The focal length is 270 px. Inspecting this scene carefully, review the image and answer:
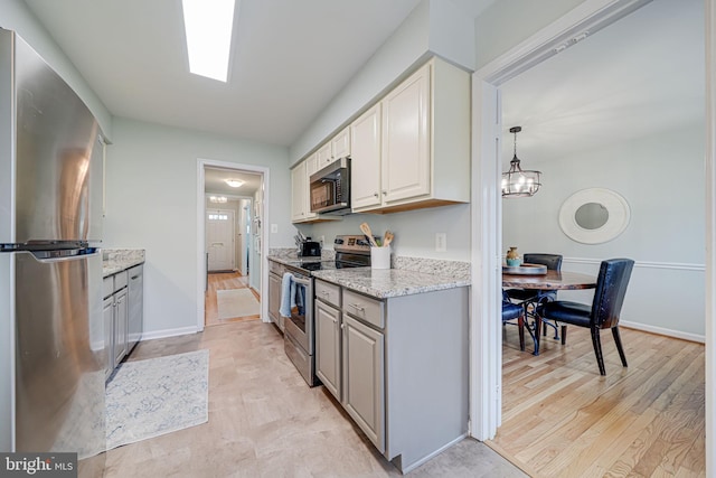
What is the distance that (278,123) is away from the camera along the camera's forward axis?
3.07 metres

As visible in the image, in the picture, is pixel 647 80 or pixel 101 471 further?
pixel 647 80

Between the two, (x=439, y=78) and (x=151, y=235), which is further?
(x=151, y=235)

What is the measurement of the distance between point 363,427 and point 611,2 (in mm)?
2201

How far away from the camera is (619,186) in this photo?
3664mm

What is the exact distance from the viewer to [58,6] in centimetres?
154

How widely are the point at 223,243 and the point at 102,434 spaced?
8.39 metres

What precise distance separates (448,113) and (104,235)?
3.58 m

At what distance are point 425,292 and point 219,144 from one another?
129 inches

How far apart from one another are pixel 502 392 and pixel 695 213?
3280mm

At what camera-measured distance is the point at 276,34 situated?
1.75 metres

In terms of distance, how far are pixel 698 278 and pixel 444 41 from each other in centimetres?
403

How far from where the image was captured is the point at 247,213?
7.57 m

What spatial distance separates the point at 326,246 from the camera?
3.55 m

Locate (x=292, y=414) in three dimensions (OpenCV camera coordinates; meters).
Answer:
(-0.42, 1.14, 1.75)

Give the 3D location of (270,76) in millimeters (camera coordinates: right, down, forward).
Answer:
(-715, -1320, 2199)

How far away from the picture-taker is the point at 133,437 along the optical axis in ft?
5.08

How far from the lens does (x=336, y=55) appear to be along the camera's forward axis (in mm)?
1945

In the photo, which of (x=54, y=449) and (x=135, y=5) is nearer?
(x=54, y=449)

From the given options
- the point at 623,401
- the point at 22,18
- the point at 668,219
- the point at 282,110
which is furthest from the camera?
the point at 668,219

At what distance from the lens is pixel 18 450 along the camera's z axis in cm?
74

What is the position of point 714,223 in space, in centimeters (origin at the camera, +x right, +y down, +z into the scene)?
(112, -5, 85)

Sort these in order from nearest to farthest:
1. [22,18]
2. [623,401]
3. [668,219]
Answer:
[22,18] < [623,401] < [668,219]
